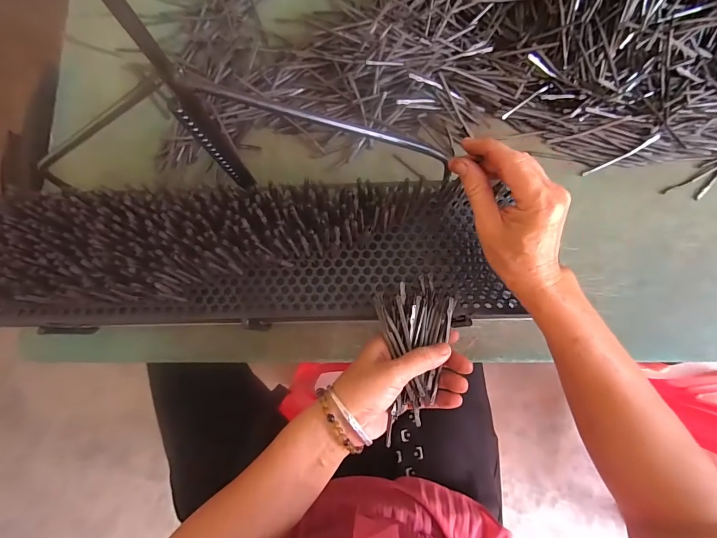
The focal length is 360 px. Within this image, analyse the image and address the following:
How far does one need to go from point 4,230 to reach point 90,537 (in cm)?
105.7

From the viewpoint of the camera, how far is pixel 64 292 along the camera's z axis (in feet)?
1.100

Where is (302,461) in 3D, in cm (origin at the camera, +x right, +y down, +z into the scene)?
(-4.5, 15.5, 28.9)

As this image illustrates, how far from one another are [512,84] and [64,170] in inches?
22.68

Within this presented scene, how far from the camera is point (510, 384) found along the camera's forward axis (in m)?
1.004

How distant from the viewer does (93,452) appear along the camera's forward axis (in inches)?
40.17

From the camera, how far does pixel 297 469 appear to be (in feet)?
0.947

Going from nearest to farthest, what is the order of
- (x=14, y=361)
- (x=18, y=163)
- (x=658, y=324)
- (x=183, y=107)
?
(x=183, y=107), (x=658, y=324), (x=18, y=163), (x=14, y=361)

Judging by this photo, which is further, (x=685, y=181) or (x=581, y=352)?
(x=685, y=181)

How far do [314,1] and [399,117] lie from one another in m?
0.226

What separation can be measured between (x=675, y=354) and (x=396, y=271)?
1.161 ft

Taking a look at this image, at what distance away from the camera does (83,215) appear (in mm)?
347

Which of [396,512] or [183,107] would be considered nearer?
[183,107]

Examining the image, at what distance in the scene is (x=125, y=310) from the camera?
36.5cm

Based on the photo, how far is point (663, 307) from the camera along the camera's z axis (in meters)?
0.430

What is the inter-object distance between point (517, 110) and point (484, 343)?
0.978 feet

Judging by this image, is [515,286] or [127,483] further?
[127,483]

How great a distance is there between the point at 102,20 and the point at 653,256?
2.618 feet

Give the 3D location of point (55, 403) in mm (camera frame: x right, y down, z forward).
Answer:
(-865, 385, 1026)

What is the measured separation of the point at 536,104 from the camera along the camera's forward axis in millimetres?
458

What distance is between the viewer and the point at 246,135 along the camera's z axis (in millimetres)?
480

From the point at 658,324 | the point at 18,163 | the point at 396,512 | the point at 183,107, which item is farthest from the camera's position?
the point at 18,163

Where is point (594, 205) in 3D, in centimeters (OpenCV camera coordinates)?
(29.3, -7.8, 44.7)
